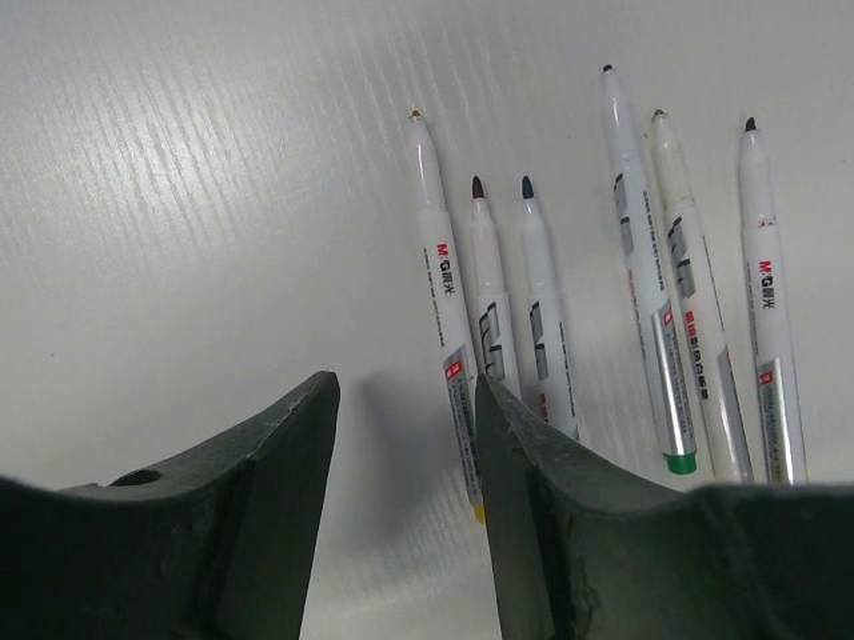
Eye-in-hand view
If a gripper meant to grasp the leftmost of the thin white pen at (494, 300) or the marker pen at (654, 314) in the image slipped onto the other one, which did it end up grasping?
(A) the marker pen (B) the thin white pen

A

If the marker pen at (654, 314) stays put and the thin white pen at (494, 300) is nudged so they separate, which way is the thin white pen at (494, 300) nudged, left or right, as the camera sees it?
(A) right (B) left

B

